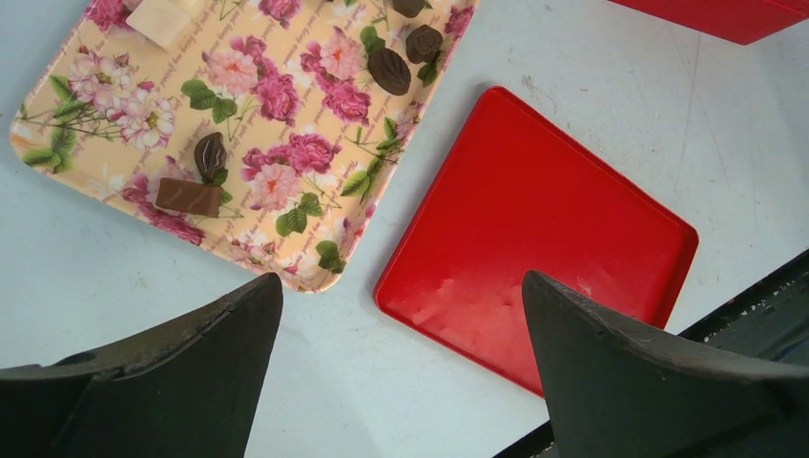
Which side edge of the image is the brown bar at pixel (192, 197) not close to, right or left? Right
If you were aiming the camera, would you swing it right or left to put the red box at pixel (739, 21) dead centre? Right
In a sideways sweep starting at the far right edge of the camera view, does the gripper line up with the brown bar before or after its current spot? After
